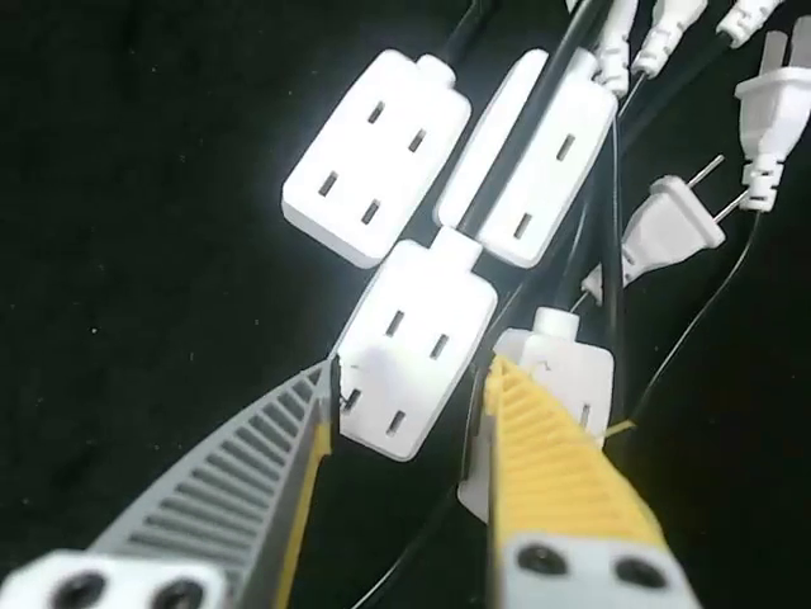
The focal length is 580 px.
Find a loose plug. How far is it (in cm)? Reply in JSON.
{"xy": [670, 222], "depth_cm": 17.1}
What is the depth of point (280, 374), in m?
0.158
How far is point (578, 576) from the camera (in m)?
0.073
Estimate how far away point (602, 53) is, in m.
0.163
